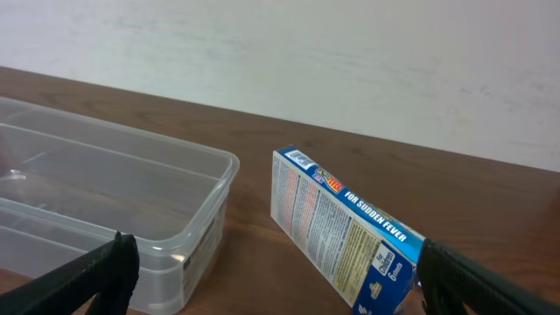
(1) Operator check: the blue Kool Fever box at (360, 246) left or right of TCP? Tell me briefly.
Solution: Right, that's it.
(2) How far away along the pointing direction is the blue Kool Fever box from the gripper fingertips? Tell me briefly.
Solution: Looks like 0.109 meters.
